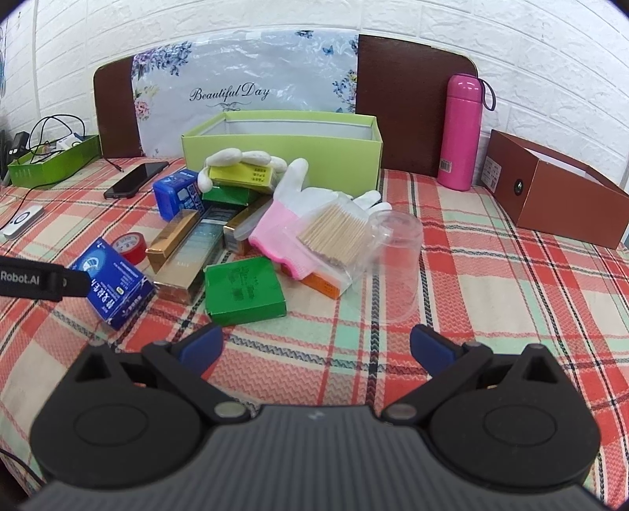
1. Checking: how far is the spot at pixel [129, 128] from the spot at pixel [468, 29]? Use cm. Leave out the unit.
74.3
2. How far would I have to move to get from the spot at pixel [483, 243] to the spot at pixel [471, 32] in a straight line? Use cm. Leave out the unit.
38.0
3. Which sits closer to the camera, the spot at pixel [264, 70] or the spot at pixel [483, 243], in this frame?
spot at pixel [483, 243]
4. Assess if the spot at pixel [337, 321] is at a larger distance from the camera than the spot at pixel [471, 32]. Write 1 for yes and 0 for no.
0
5. Tell me if the spot at pixel [468, 29] is nearer to the camera than 20 centimetres. Write 1 for yes and 0 for no.
0
